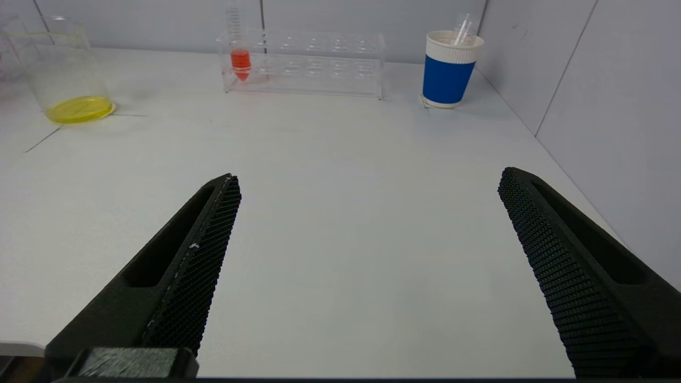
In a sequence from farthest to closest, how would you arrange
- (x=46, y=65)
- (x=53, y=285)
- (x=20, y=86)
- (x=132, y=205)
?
(x=20, y=86) → (x=46, y=65) → (x=132, y=205) → (x=53, y=285)

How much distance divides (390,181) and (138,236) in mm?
236

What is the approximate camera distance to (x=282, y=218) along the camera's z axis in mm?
308

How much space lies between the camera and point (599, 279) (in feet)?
0.251

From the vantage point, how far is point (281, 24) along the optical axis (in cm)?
63.1

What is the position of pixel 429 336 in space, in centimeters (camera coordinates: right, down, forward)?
(5.7, 9.2, 22.7)

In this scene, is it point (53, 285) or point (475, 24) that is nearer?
point (53, 285)

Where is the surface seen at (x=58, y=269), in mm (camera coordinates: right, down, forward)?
(-210, 54, 254)

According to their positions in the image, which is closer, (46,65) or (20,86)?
(46,65)

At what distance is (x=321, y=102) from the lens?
0.500 metres

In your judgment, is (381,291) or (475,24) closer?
(381,291)

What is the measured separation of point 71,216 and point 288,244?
19.3 centimetres

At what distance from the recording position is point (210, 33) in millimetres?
640

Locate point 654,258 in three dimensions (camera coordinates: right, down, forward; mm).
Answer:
(252, 51, 278)

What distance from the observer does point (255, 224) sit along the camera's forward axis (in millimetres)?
302

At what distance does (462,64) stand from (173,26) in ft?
1.705

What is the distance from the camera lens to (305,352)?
0.215 m

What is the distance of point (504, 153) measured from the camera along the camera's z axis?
414 millimetres

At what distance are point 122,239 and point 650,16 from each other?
478 millimetres

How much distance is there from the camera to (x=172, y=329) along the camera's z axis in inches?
2.96

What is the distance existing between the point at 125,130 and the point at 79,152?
0.057 metres

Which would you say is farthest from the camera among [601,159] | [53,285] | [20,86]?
[20,86]

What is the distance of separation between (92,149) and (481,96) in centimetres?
53.6
